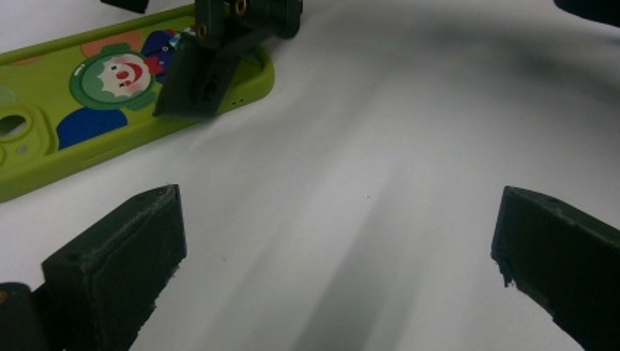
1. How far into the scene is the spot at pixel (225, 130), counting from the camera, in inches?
It's about 6.5 in away.
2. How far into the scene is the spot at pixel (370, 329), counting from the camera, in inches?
It's about 5.1 in away.
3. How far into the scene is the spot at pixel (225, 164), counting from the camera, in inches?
It's about 6.2 in away.
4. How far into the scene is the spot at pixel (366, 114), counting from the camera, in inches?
It's about 7.2 in away.
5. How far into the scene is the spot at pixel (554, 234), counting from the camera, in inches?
It's about 2.7 in away.
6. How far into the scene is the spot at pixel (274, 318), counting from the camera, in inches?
It's about 5.0 in away.
